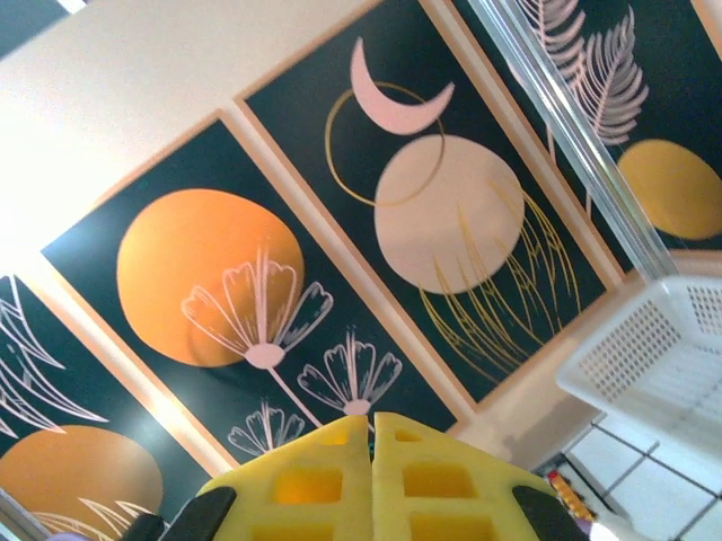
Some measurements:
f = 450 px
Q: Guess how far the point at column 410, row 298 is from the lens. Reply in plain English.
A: Roughly 71.7 cm.
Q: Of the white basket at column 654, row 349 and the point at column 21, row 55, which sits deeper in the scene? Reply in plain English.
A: The white basket at column 654, row 349, by depth.
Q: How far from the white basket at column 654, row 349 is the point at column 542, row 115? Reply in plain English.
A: Close to 42.1 cm.
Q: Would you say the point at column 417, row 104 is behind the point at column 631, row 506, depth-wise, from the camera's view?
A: yes
